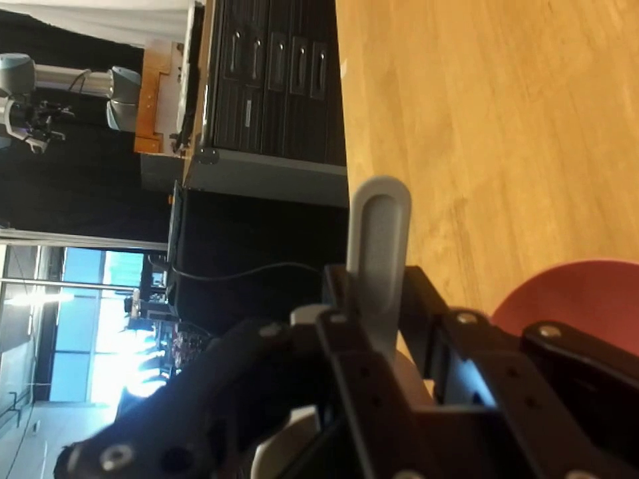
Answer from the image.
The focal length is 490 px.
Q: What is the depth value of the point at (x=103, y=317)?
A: Approximately 500cm.
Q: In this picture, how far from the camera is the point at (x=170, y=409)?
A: The depth is 9cm.
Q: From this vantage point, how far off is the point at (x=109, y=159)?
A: Maybe 245cm.
